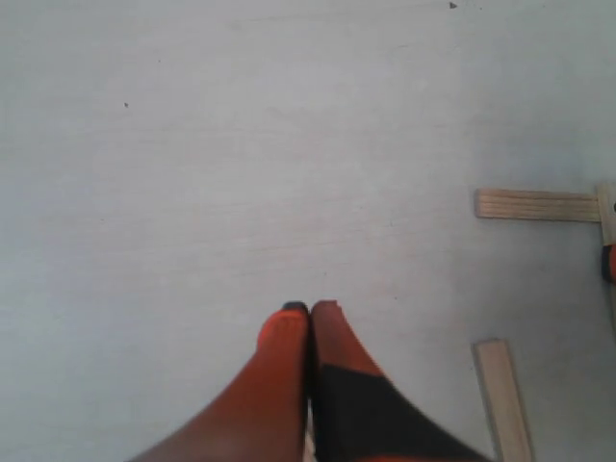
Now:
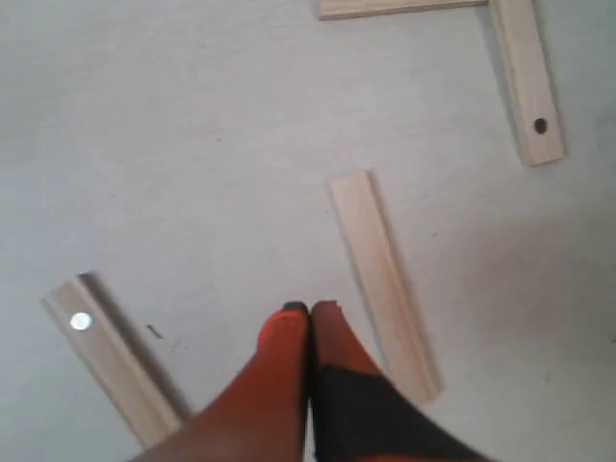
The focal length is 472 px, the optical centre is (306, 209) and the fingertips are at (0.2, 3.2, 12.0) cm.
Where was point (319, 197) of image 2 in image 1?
[467, 356]
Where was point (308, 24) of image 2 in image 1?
[468, 220]
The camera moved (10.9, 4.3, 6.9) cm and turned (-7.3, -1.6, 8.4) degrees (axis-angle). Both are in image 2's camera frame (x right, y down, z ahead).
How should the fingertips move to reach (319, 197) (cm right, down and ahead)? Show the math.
Same point in image 1: (467, 356)
Lens distortion: small
Corrected for the turn = (467, 356) rotated by (7.3, 1.6, -8.4) degrees = (492, 268)
Parallax in x = 492 − 319 = 173 px
Pixels from centre = 492 − 306 = 186 px
Depth = (focal length × move right − pixels from centre × move ahead) / parallax = (472 × 10.9 − 186 × 6.9) / 173 = (5144.8 − 1283.4) / 173 = 3861.4 / 173 = 22.3 cm
Right of the camera = (x − centre x) × depth / focal length = (319 − 306) × 22.3 / 472 = 0.6 cm
Down from the camera = (y − centre y) × depth / focal length = (197 − 209) × 22.3 / 472 = -0.6 cm
Offset = (right, down, depth) − fingertips = (0.6, -0.6, 22.3) − (0.2, 3.2, 12.0) = (0.4, -3.8, 10.3) cm
Would the fingertips close on that exact spot? no
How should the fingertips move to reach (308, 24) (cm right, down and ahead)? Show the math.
Same point in image 1: (468, 220)
Lens distortion: small
Corrected for the turn = (468, 220) rotated by (7.3, 1.6, -8.4) degrees = (480, 134)
Parallax in x = 480 − 308 = 172 px
Pixels from centre = 480 − 306 = 174 px
Depth = (focal length × move right − pixels from centre × move ahead) / parallax = (472 × 10.9 − 174 × 6.9) / 172 = (5144.8 − 1200.6) / 172 = 3944.2 / 172 = 22.9 cm
Right of the camera = (x − centre x) × depth / focal length = (308 − 306) × 22.9 / 472 = 0.1 cm
Down from the camera = (y − centre y) × depth / focal length = (24 − 209) × 22.9 / 472 = -9.0 cm
Offset = (right, down, depth) − fingertips = (0.1, -9.0, 22.9) − (0.2, 3.2, 12.0) = (-0.1, -12.2, 10.9) cm
Would the fingertips close on that exact spot? no
